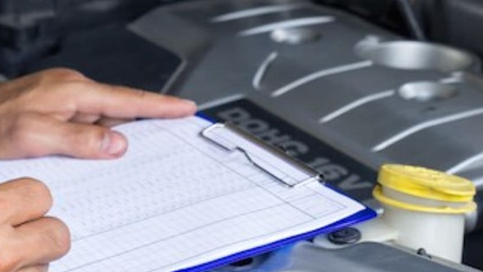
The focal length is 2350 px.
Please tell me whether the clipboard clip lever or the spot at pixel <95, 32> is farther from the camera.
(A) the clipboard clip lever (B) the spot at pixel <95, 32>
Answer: (B)
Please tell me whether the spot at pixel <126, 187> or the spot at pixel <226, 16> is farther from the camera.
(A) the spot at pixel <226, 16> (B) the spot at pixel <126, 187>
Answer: (A)
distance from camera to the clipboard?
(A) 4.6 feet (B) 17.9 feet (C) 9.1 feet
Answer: (A)
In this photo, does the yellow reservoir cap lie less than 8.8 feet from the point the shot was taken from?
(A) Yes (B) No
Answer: (A)
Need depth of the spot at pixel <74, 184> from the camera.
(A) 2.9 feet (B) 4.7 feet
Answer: (B)
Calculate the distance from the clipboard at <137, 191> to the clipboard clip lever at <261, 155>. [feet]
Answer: 0.3 feet.
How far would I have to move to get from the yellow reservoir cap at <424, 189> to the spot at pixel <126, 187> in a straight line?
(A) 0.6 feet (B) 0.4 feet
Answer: (A)
